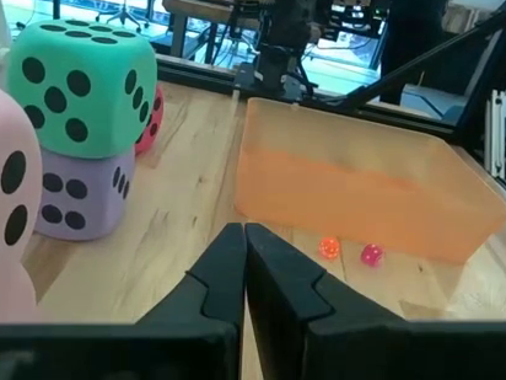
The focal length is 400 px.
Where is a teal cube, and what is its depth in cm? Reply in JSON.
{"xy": [81, 64], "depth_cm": 24.4}
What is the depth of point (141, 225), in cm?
35.5
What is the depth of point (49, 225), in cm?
31.4
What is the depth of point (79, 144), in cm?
26.8
